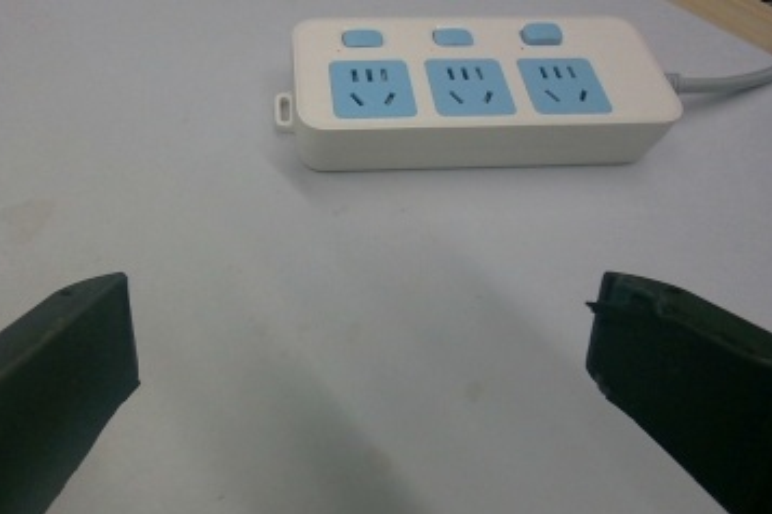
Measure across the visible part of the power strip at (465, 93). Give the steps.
Actual span ≈ 17.5 cm
Edge pixels: (282, 93), (673, 93)
Span in pixels = 673 - 282 = 391 px
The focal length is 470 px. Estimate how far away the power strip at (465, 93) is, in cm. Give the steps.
Distance from the camera = focal length · actual span / span in pixels = 470 · 17.5 / 391 = 21.0 cm
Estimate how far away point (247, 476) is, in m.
0.152
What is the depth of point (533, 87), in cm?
20.2
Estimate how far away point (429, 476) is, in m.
0.154
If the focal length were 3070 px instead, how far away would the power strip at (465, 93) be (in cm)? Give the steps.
Distance from the camera = focal length · actual span / span in pixels = 3070 · 17.5 / 391 = 137.4 cm
